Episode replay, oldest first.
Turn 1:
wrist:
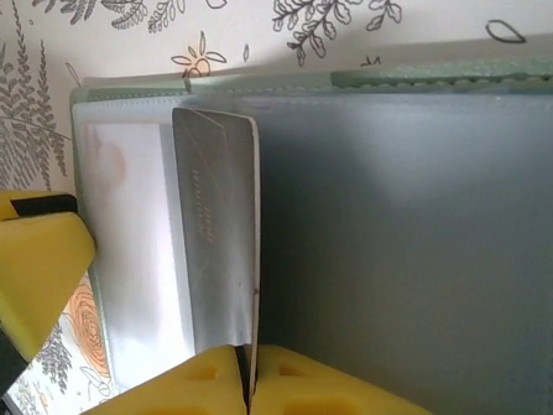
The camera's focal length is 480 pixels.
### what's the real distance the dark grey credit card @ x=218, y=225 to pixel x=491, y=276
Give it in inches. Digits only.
1.9

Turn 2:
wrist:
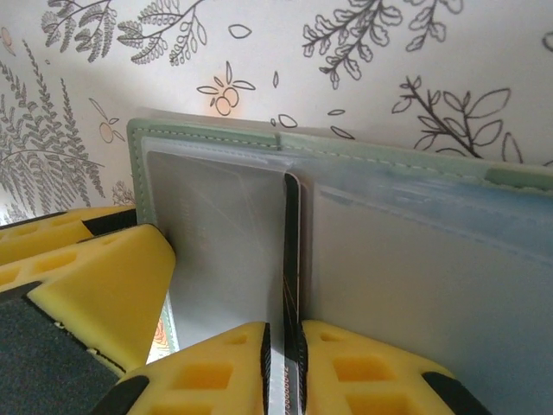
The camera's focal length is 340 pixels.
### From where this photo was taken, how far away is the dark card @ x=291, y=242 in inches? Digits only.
3.3

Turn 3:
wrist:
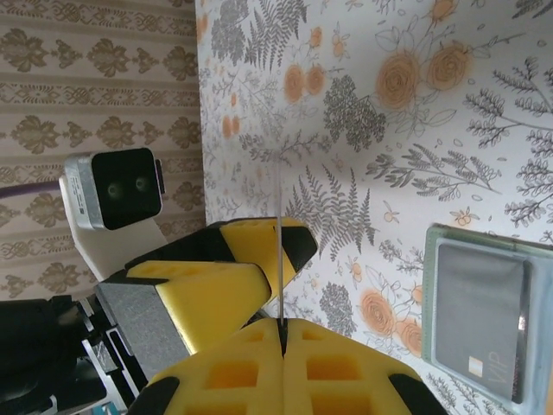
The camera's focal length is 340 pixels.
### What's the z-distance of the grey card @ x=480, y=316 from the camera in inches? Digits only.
8.1

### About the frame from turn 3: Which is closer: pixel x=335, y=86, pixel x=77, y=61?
pixel x=335, y=86

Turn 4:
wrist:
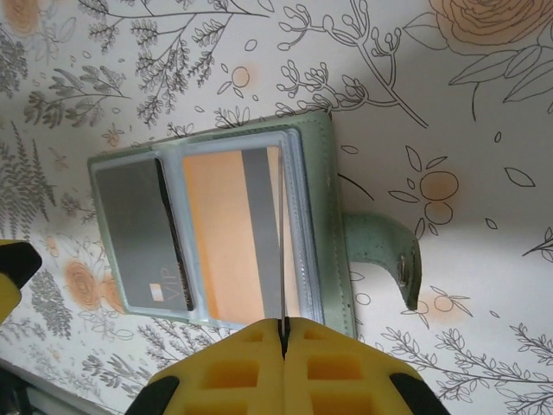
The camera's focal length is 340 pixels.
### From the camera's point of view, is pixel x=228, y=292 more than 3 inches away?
Yes

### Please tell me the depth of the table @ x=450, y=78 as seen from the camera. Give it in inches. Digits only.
4.4

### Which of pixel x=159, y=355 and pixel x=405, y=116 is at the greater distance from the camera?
pixel x=159, y=355

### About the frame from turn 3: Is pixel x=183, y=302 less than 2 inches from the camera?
No

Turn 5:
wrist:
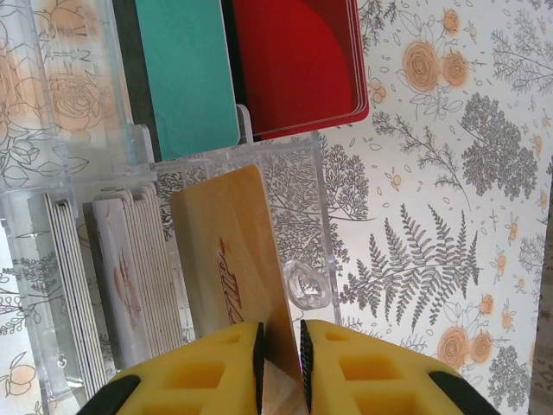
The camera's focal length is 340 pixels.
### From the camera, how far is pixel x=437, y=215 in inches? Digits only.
10.9

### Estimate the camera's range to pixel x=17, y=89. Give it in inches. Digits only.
5.8

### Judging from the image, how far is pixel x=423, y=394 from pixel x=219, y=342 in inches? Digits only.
1.7

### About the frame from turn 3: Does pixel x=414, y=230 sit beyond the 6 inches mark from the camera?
Yes

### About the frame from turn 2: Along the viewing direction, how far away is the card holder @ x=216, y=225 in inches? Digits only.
4.0

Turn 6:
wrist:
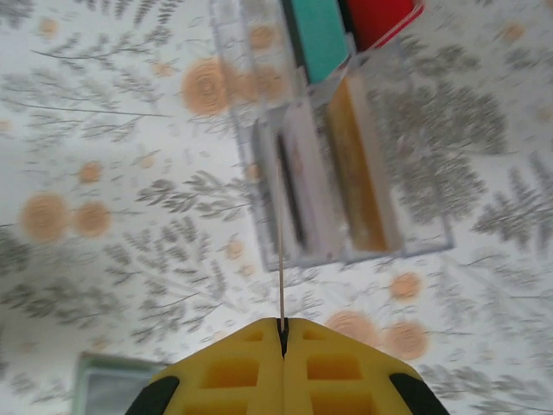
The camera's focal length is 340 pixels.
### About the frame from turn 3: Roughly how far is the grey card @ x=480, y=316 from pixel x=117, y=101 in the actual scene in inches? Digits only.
27.2

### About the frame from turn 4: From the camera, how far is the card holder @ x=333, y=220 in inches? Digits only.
5.5

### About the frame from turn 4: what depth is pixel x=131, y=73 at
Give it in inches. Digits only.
7.1

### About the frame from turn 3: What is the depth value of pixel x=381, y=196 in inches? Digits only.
11.0

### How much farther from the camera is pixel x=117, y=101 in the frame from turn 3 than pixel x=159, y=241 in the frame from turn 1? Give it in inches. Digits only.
20.9

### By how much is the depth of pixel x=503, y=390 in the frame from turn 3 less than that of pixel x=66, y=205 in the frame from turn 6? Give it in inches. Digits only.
3.0

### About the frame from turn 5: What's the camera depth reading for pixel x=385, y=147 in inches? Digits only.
9.8

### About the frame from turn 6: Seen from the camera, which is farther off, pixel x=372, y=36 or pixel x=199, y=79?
pixel x=199, y=79

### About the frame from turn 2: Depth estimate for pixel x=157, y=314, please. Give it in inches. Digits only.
3.8

